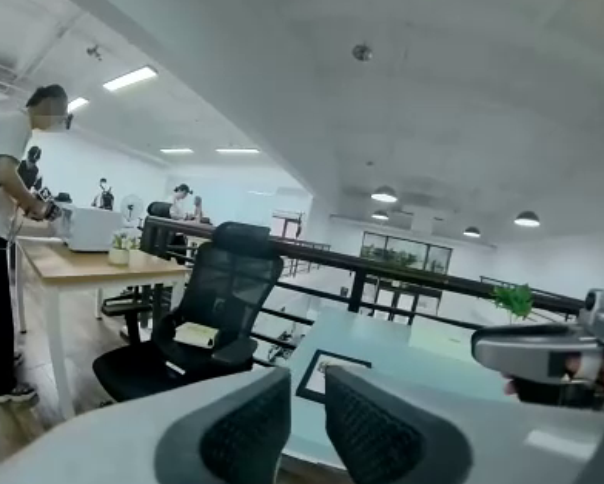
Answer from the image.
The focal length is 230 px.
**What's the range from the camera to pixel (444, 128), in m? No need to be exact. Reply in plain English.**
I'd say 3.39 m.

**camera to pixel (259, 289) distance pls
Answer in m. No need to be exact. Reply in plain English.**
The camera is 1.11 m from pixel (259, 289).

**Of the two, pixel (350, 433) and pixel (295, 225), which is closest to the camera? Reply in plain English.**
It looks like pixel (350, 433) is nearer.

**So which is further, pixel (187, 432) or pixel (384, 144)? Reply in plain English.**
That's pixel (384, 144).

**Quick one: depth of pixel (312, 389), in m? No need to be exact. Reply in plain English.**
The depth is 0.41 m.

**How long would a straight line from pixel (384, 144) to pixel (187, 432) be, in m? No need to be exact. Reply in plain English.**
It's about 5.00 m.

